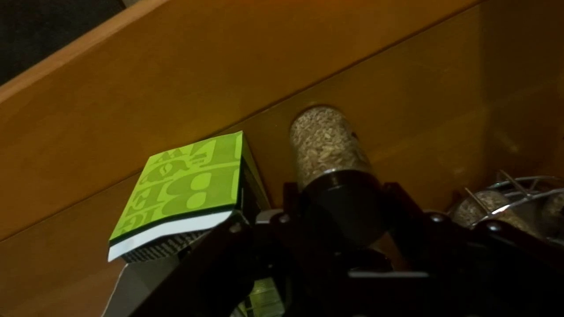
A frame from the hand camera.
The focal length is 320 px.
I need to know which is nearer the camera, point <121, 82> or point <479, 191>.
Point <121, 82>.
I need to know which is nearer the camera, point <280, 303> or point <56, 279>.
Point <280, 303>.
I need to know which is nearer the camera, point <64, 134> or point <497, 152>.
Point <64, 134>.
Quick one: depth of point <147, 176>? I need it in cm. No need to be exact.
About 20 centimetres.
How far from point <147, 176> is point <497, 152>? I need it in cm. No need to be exact.
About 25 centimetres.
For the log: distance between point <479, 191> and point <64, 134>? I need it in cm. No need to be exact.
About 30 centimetres.
